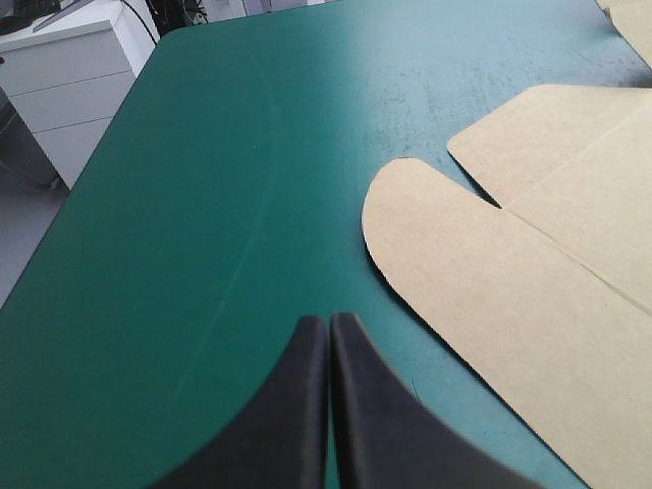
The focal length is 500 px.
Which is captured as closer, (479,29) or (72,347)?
(72,347)

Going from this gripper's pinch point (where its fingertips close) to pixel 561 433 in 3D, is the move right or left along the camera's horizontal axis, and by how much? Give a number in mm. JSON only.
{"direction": "right", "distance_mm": 115}

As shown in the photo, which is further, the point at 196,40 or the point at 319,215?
the point at 196,40

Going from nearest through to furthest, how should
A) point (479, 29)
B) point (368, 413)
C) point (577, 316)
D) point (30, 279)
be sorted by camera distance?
point (368, 413)
point (577, 316)
point (30, 279)
point (479, 29)

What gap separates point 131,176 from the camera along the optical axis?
1.549 ft

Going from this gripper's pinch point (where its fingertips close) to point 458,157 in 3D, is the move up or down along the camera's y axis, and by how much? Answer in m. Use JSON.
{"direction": "up", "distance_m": 0.081}

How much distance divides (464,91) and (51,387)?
0.405 metres

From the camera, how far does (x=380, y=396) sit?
0.081 meters

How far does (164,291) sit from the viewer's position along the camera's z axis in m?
0.361

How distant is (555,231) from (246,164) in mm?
259

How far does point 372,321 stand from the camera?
31.1cm

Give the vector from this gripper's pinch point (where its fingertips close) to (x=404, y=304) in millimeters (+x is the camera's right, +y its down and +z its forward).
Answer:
(50, 22, 196)

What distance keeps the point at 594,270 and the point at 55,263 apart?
1.277 ft

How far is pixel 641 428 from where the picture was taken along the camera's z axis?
0.797 feet

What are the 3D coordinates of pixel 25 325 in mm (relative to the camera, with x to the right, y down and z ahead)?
(-211, 76, 364)

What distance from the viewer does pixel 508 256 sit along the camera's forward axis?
1.067 feet

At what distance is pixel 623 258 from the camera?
1.019 feet

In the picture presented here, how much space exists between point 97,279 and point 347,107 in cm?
27.0

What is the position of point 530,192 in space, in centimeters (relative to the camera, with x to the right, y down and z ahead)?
(14.8, -2.0, 36.2)

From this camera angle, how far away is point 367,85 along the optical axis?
20.13 inches

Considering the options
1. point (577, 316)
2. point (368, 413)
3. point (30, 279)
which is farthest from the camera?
point (30, 279)

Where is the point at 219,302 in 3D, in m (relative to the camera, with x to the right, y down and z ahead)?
(-0.070, 0.057, 0.346)

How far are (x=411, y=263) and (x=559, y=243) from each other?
0.095m

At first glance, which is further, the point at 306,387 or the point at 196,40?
the point at 196,40

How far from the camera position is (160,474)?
270 millimetres

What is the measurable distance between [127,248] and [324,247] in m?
0.161

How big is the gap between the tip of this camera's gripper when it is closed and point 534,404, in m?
0.185
